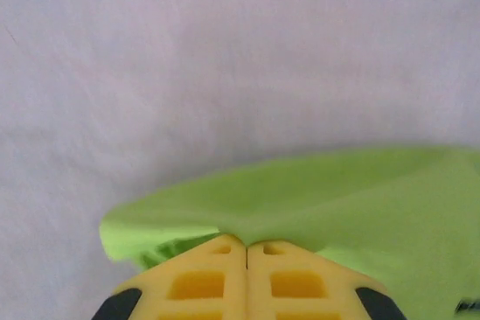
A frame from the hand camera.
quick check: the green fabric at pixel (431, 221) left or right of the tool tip right
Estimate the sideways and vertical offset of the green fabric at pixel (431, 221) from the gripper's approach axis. right 107 millimeters; down 66 millimeters
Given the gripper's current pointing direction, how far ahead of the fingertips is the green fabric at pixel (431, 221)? about 83 millimeters
